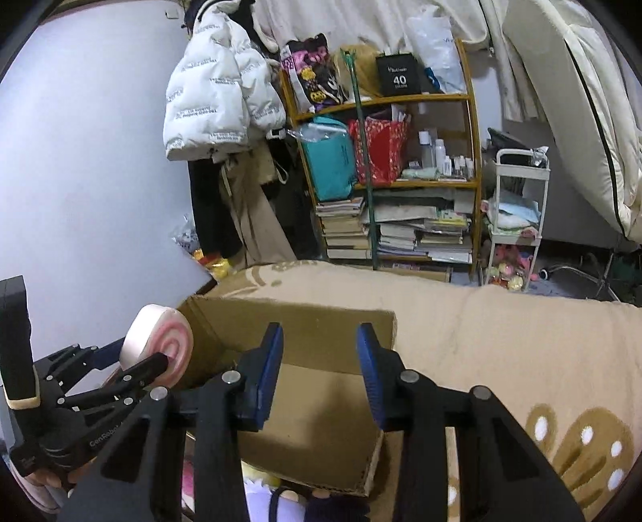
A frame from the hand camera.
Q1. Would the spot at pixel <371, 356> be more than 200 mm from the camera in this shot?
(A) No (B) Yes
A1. (A)

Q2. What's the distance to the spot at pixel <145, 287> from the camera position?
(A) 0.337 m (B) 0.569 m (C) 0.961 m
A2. (C)

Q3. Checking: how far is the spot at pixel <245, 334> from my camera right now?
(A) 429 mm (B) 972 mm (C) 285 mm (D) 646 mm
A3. (C)

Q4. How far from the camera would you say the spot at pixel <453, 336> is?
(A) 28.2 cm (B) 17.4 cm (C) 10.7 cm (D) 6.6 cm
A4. (A)

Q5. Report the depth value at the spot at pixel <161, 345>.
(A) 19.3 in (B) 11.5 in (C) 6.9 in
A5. (C)

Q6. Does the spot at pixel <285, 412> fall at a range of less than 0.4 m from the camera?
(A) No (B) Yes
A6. (B)

